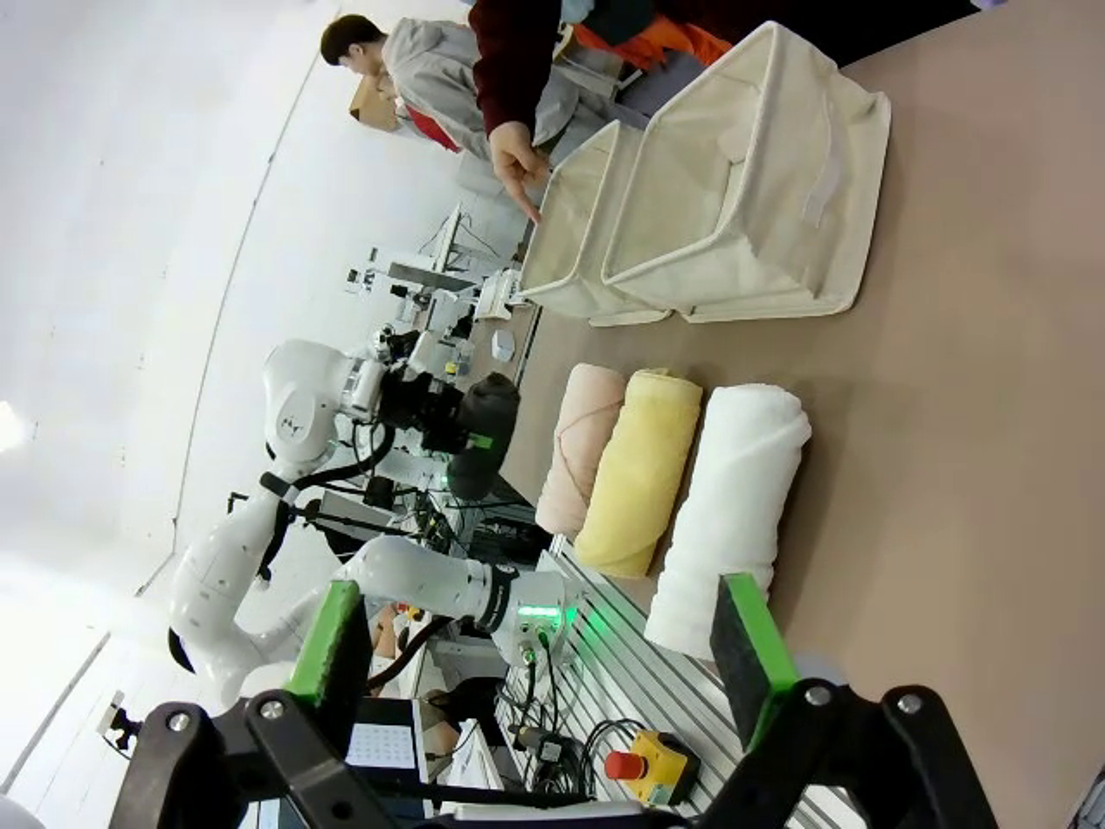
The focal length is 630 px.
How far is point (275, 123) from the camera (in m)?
3.94
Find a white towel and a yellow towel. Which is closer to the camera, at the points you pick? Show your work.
White towel: at (757, 423), depth ≈ 44.3 cm
Yellow towel: at (646, 453), depth ≈ 61.5 cm
Compare the depths: 44.3 < 61.5
Closer: white towel
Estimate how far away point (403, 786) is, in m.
0.69
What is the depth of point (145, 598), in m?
3.90
